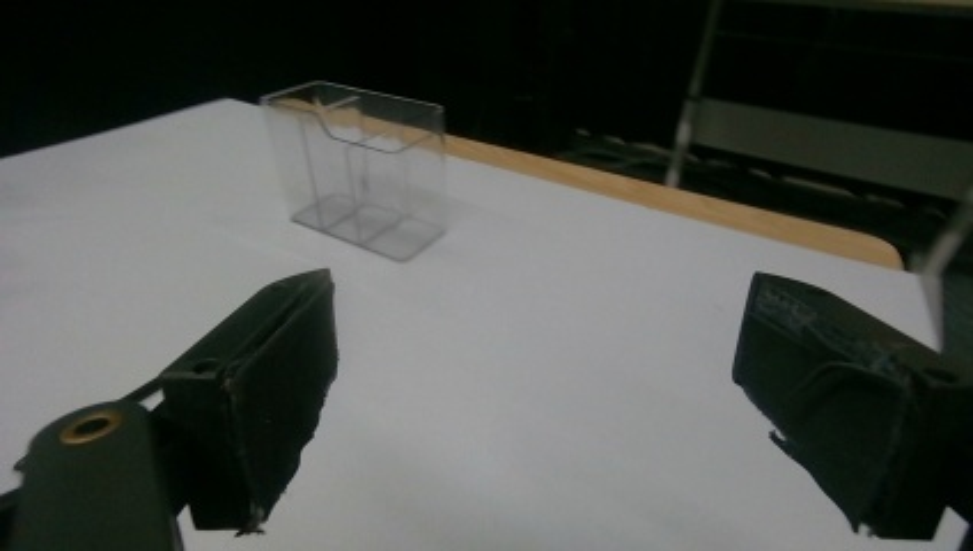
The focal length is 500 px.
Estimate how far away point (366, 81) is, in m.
1.514
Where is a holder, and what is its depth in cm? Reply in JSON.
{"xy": [356, 171], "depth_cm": 34.3}
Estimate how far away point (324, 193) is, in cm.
37.5
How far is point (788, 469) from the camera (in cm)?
23.2
